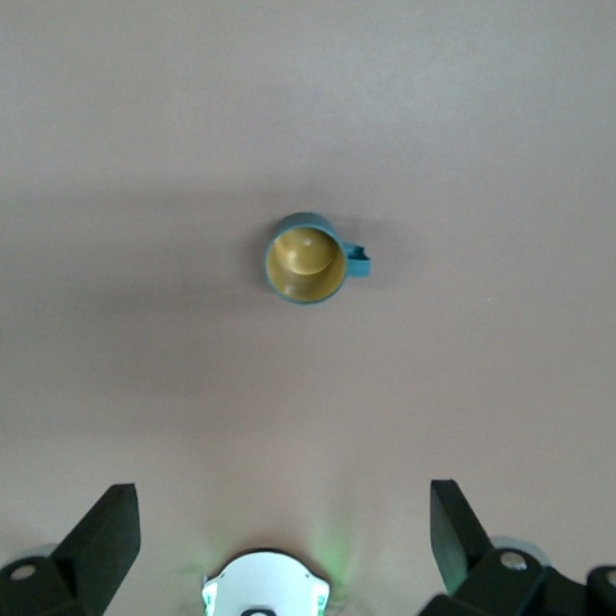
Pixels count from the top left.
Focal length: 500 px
Operator: What 3D move, in the hand's own frame, puts the fingertips on the cup at (309, 262)?
Robot: Move the gripper 0.6 centimetres to the right, 6.7 centimetres up and 40.8 centimetres forward.
